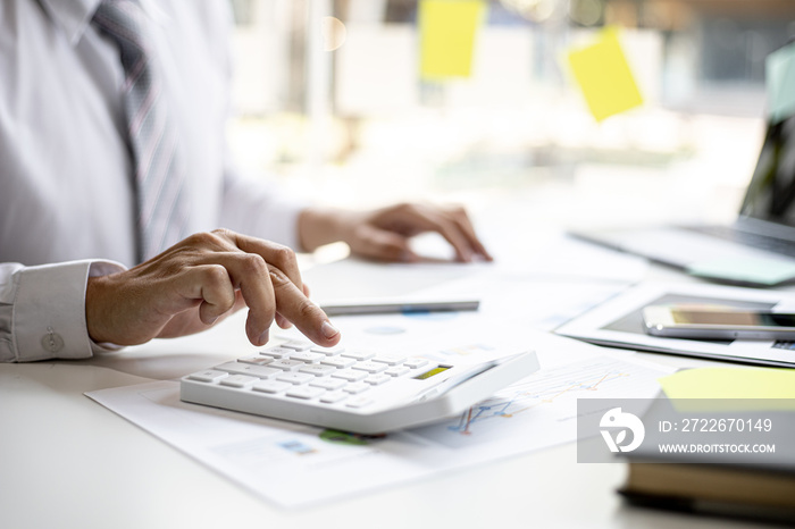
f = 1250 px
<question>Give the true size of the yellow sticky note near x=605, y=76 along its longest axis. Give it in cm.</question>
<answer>around 7.2 cm</answer>
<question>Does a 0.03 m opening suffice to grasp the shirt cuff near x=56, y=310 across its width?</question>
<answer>Nope.</answer>
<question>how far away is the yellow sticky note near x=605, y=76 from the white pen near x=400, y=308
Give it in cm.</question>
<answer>Around 53.9 cm.</answer>
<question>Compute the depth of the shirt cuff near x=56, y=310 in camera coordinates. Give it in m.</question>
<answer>Looks like 0.681 m.</answer>
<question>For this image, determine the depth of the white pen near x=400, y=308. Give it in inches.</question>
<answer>I'd estimate 30.8 in.</answer>
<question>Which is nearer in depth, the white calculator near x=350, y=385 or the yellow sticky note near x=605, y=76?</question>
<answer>The white calculator sits closer.</answer>
